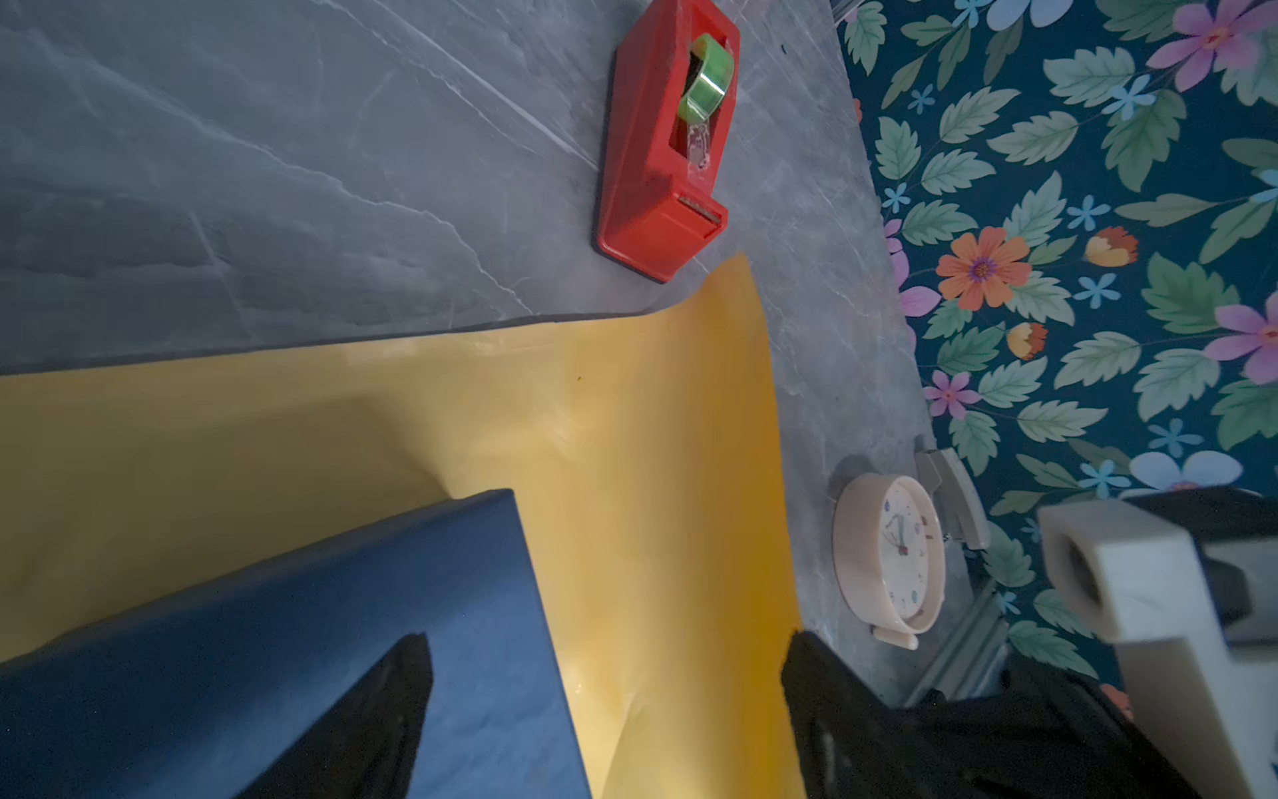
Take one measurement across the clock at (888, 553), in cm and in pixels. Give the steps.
True size: about 13.9 cm
Edges: (885, 474), (892, 643)
Apparent size = sqrt((892 - 885)^2 + (643 - 474)^2) = 169 px
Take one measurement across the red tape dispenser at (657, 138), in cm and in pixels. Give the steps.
True size: about 7.3 cm
Edges: (608, 133), (724, 145)
Apparent size = sqrt((724 - 608)^2 + (145 - 133)^2) = 117 px
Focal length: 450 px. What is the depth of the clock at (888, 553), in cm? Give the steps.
Distance from the camera = focal length * true size / apparent size = 450 * 13.9 / 169 = 37.0 cm
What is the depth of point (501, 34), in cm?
26.9
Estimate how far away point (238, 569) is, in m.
0.16
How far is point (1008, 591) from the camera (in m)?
0.56
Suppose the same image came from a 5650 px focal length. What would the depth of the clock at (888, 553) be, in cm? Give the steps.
Distance from the camera = focal length * true size / apparent size = 5650 * 13.9 / 169 = 464.7 cm
